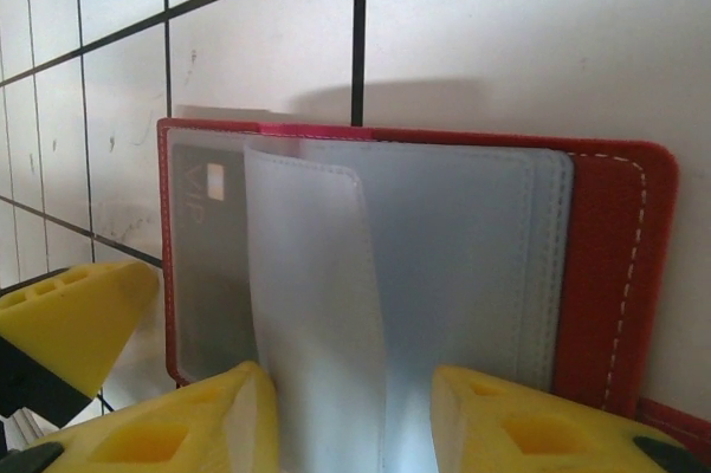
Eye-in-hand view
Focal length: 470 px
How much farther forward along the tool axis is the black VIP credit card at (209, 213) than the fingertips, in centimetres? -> 6.9 centimetres
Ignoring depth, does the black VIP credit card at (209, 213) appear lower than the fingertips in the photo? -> no
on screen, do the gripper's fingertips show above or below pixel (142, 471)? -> above
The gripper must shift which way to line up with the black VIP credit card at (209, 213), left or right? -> left
